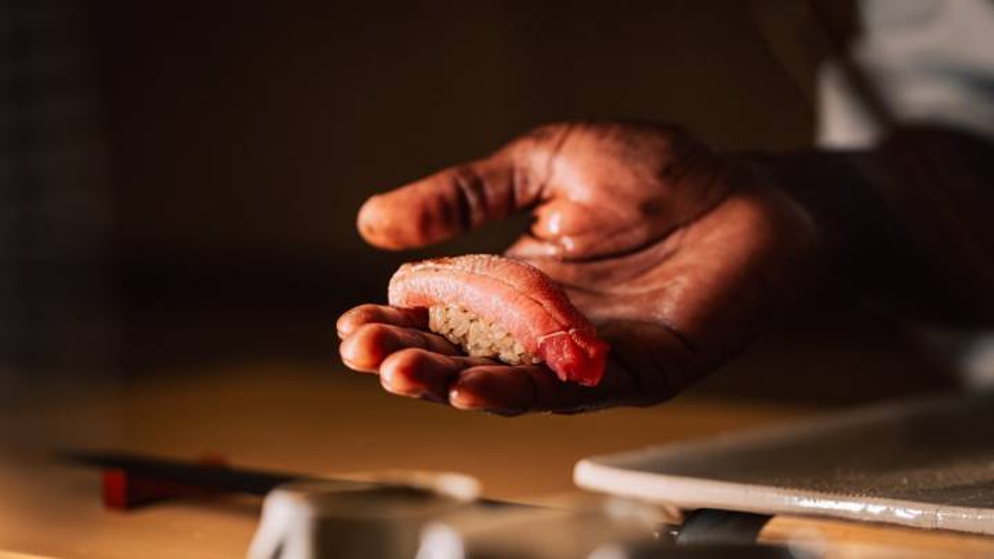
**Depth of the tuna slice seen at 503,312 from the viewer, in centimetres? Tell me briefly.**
The tuna slice seen at 503,312 appears at a camera distance of 59.4 centimetres.

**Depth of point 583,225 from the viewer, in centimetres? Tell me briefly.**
Point 583,225 appears at a camera distance of 69.5 centimetres.

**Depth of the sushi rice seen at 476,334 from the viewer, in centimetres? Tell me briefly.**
The sushi rice seen at 476,334 appears at a camera distance of 59.6 centimetres.

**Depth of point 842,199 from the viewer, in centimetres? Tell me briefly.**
Point 842,199 appears at a camera distance of 88.7 centimetres.

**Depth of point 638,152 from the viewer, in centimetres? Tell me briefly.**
Point 638,152 appears at a camera distance of 69.8 centimetres.

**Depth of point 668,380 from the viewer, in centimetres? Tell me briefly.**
Point 668,380 appears at a camera distance of 66.5 centimetres.

